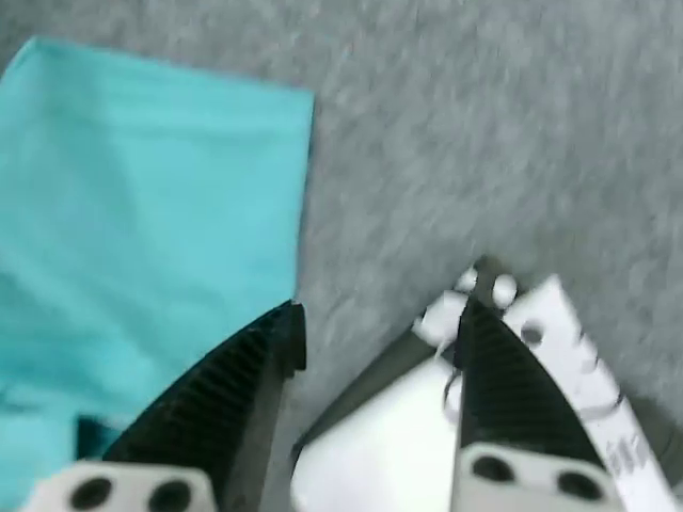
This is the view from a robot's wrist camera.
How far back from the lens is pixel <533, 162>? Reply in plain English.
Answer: Seen from the camera, pixel <533, 162> lies at a depth of 8.2 inches.
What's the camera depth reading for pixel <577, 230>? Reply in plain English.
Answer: Pixel <577, 230> has a depth from the camera of 8.7 inches.
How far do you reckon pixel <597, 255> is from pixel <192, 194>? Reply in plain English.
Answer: Straight-line distance, pixel <597, 255> to pixel <192, 194>: 7.2 inches.
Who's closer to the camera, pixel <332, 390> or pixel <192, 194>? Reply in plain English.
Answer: In the comparison between pixel <332, 390> and pixel <192, 194>, the closer to the camera is pixel <192, 194>.
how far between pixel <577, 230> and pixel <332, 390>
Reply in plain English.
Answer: The Euclidean distance from pixel <577, 230> to pixel <332, 390> measures 5.3 inches.
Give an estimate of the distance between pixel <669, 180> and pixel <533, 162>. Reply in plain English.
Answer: A straight line from pixel <669, 180> to pixel <533, 162> would be 2.7 inches long.
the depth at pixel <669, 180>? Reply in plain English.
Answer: The camera depth at pixel <669, 180> is 8.7 inches.
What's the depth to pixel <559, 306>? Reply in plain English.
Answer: Relative to the camera, pixel <559, 306> sits at a depth of 8.1 inches.
